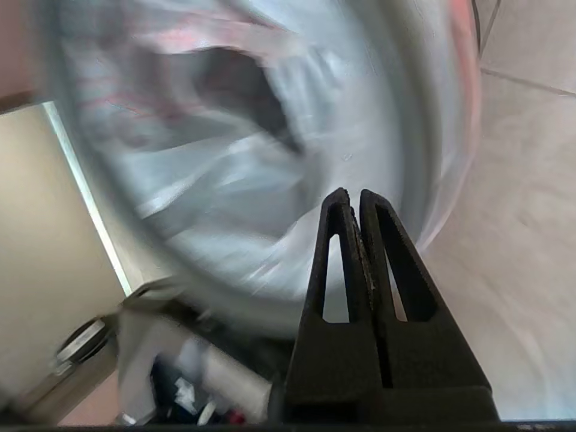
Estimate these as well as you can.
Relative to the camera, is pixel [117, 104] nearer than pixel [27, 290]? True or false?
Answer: True.
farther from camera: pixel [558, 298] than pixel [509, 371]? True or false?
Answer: False.
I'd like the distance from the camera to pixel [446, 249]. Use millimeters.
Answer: Roughly 486 millimeters from the viewpoint.
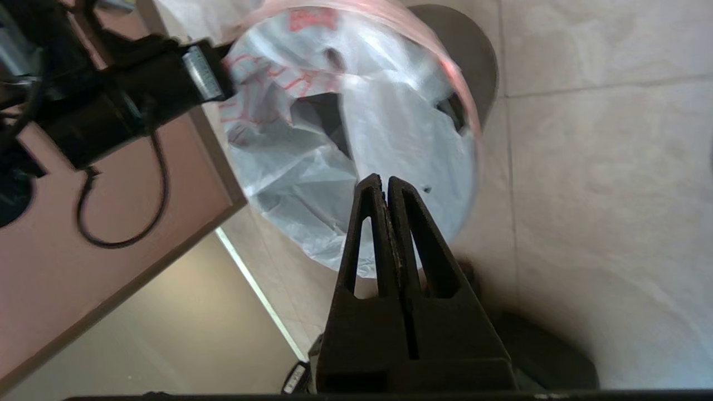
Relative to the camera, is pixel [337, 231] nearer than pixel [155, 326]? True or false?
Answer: True.
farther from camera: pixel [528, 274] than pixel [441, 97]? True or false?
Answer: True.
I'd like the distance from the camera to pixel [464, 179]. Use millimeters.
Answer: Roughly 254 millimeters from the viewpoint.
